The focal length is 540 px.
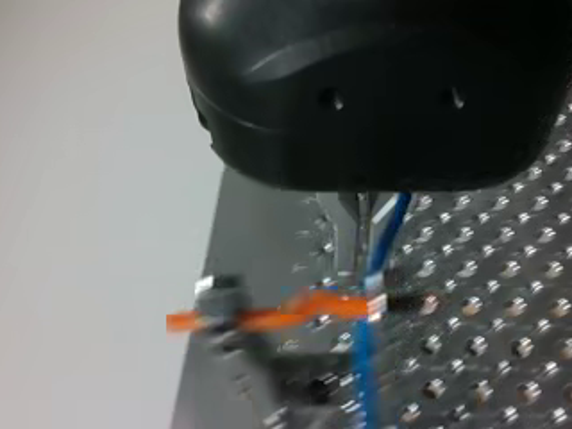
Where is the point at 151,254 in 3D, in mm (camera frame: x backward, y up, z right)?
(-294, -22, -71)

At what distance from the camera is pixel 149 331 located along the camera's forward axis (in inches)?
10.49

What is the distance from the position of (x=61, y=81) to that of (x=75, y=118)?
0.166 ft

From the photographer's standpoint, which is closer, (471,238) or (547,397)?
(547,397)

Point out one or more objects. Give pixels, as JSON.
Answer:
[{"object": "blue cable", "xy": [367, 358]}]

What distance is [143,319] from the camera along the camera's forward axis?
271mm

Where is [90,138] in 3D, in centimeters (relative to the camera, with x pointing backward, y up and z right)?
(-36.3, 4.9, -12.6)

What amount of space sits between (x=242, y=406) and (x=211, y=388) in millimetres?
17

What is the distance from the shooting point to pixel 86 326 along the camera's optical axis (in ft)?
0.894

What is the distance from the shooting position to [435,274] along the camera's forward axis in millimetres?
262

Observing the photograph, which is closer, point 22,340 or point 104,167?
point 22,340

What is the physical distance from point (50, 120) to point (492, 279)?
0.300 meters

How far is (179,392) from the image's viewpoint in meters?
0.244

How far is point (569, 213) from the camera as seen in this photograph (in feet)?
0.897

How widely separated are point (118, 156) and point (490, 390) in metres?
0.252

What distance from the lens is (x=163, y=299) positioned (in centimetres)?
27.6

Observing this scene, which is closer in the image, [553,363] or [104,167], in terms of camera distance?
[553,363]

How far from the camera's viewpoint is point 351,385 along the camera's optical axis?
23.5cm
